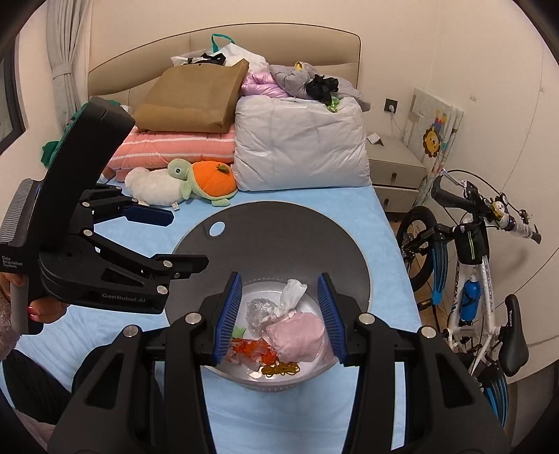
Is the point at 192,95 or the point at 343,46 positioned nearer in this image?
the point at 192,95

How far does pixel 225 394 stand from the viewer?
0.315 meters

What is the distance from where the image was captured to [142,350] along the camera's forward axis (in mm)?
60

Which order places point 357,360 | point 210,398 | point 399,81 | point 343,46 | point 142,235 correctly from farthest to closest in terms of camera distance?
point 399,81
point 343,46
point 142,235
point 210,398
point 357,360

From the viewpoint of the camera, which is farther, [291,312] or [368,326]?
[291,312]

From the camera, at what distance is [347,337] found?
7.7cm

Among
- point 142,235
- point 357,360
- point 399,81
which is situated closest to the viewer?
point 357,360

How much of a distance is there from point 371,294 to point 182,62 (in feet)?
3.875

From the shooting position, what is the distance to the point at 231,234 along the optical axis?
0.985 ft

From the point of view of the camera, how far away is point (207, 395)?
0.308m

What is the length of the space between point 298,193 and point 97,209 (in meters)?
0.648

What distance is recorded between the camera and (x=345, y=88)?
639mm

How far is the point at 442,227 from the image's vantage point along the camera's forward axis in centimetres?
63.5

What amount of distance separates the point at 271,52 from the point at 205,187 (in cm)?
73.7

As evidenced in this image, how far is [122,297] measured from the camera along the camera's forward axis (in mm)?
89

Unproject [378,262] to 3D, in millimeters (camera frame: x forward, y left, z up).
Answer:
(555, -279, -106)

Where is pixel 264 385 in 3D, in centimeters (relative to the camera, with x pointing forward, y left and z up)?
(13.7, 1.2, -12.8)

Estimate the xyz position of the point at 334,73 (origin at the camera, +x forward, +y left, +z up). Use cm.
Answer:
(86.7, -28.1, 76.3)

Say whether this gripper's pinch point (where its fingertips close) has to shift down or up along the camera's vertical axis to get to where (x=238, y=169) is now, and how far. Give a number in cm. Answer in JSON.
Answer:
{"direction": "up", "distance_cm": 21.7}

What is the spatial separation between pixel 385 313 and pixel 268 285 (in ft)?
0.963

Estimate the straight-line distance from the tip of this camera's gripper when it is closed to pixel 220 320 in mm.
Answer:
51

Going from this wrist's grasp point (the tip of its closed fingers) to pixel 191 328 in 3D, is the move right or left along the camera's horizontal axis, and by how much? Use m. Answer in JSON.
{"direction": "left", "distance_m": 0.037}

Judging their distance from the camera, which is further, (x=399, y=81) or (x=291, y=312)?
(x=399, y=81)

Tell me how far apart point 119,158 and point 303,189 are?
753 millimetres

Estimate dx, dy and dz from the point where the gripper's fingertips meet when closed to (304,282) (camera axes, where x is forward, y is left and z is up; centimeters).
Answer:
(27.2, -4.7, -7.4)

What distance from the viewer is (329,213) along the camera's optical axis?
676 mm

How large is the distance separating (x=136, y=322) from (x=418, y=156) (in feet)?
5.031
